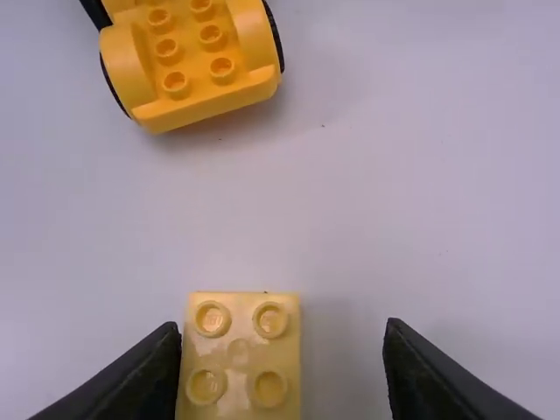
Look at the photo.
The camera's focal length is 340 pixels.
- Please state the horizontal and vertical adjustment that aligns the gripper's axis with the yellow block seen at [240, 363]. Tell me briefly.
- Move 0.4 in left and 0.0 in down.
